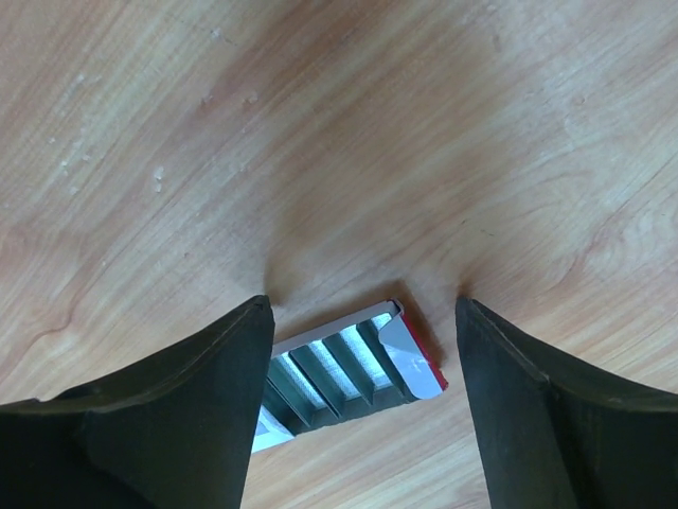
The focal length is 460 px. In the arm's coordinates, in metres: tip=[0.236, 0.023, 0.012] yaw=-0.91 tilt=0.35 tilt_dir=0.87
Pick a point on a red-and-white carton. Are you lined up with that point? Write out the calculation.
Red-and-white carton: pixel (346, 366)
Spot straight below the gripper: (350, 307)
Error right in the picture ≈ -0.001 m
Error up in the picture ≈ -0.022 m
Picture right, in the arm's axes = (cos(yaw), sin(yaw)) = (cos(-0.91), sin(-0.91)) = (0.614, -0.790)
Picture up, in the arm's axes = (-sin(yaw), cos(yaw)) = (0.790, 0.614)
Move = error right × picture right + error up × picture up = -0.001 × (0.614, -0.790) + (-0.022) × (0.790, 0.614) = (-0.018, -0.013) m
Target = tip + move = (0.236, 0.023) + (-0.018, -0.013) = (0.218, 0.010) m
Length of the move = √((-0.018)² + (-0.013)²) = 0.022 m
Lined up (within 0.02 m)? 0.022 ≥ 0.02, so no
